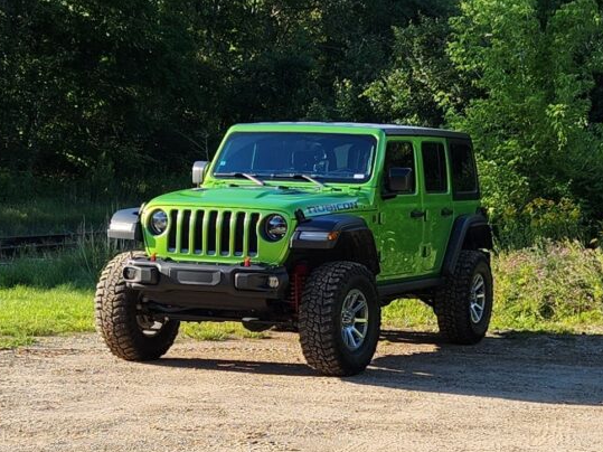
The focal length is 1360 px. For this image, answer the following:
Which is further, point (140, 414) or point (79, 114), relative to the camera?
point (79, 114)

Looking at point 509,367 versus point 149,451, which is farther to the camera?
point 509,367

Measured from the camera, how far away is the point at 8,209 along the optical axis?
30665mm

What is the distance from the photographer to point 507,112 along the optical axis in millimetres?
21613

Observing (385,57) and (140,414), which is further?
(385,57)

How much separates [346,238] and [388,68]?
32.0 meters

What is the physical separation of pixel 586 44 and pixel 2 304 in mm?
12978

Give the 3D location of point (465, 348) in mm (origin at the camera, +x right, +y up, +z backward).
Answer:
(1590, -1184, -13109)

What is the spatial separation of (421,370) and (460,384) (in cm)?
79

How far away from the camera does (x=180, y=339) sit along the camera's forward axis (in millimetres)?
13173

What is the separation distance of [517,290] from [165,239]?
5.88m

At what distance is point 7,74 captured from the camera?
3706cm

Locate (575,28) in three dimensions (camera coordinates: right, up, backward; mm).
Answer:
(4474, 3223, -22155)

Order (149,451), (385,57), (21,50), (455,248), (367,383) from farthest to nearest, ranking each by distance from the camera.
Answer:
(385,57) > (21,50) > (455,248) > (367,383) > (149,451)

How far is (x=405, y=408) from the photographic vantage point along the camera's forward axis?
9.49 m

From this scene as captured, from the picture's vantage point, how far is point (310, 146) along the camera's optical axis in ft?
39.4

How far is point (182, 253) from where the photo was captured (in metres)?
10.9

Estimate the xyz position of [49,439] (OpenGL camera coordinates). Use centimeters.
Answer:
(-153, -129, -825)

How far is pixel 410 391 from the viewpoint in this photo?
10.3 metres

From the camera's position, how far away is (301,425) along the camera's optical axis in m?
8.74

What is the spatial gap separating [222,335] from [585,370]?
3.79m

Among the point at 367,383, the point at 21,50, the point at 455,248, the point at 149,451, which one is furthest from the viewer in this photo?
the point at 21,50

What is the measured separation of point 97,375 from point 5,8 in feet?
91.2
